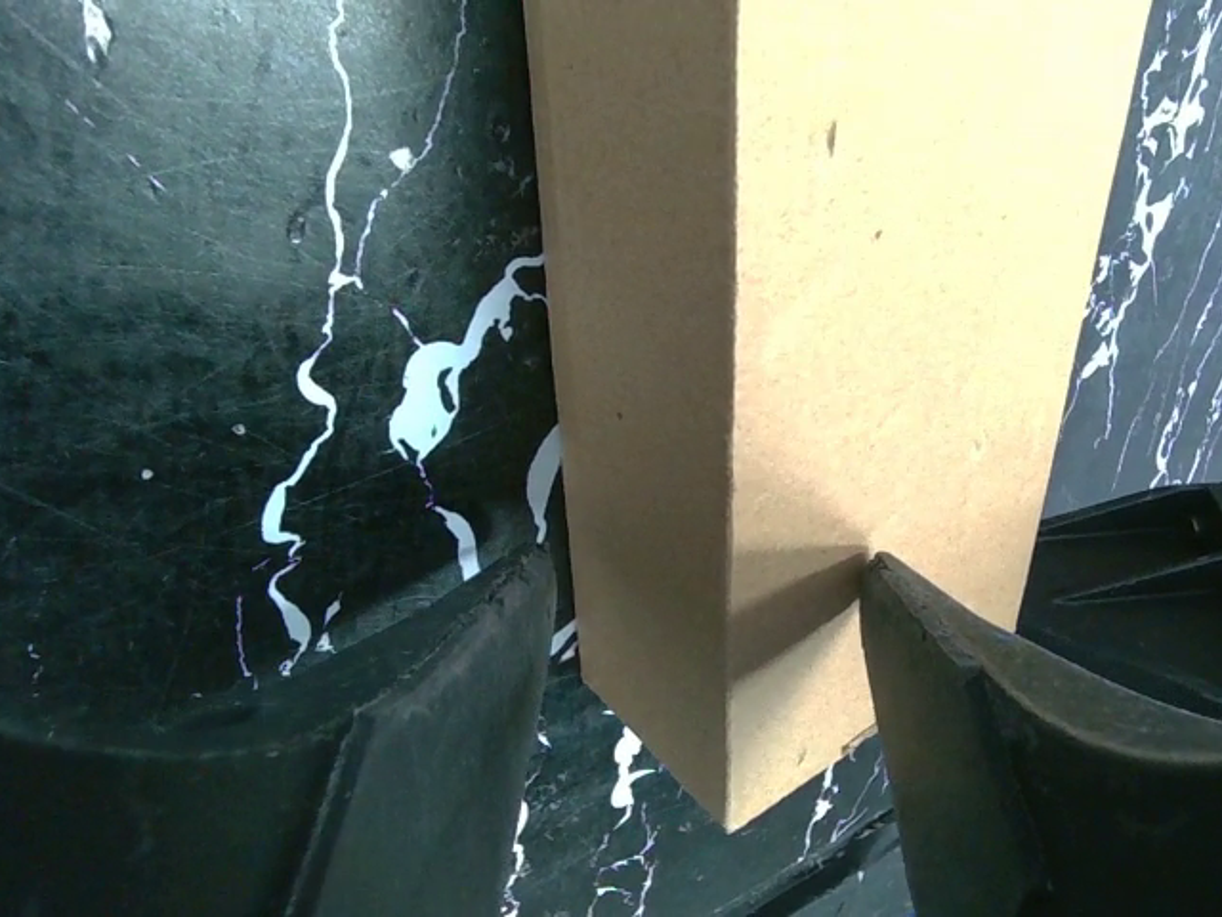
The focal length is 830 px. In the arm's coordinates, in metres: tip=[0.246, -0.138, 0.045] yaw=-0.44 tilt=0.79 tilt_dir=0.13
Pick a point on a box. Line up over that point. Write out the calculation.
Box: at (820, 287)
Spot straight below the gripper: (703, 564)
Error right in the picture ≈ 0.004 m
Error up in the picture ≈ 0.055 m
Picture right, in the arm's axes = (cos(yaw), sin(yaw)) = (cos(-0.44), sin(-0.44)) = (0.905, -0.426)
Picture up, in the arm's axes = (-sin(yaw), cos(yaw)) = (0.426, 0.905)
Move = error right × picture right + error up × picture up = 0.004 × (0.905, -0.426) + 0.055 × (0.426, 0.905) = (0.027, 0.048) m
New position = tip + move = (0.246, -0.138) + (0.027, 0.048) = (0.273, -0.090) m
Length of the move = √(0.027² + 0.048²) = 0.055 m
Lined up already (within 0.02 m)? 0.055 ≥ 0.02, so no
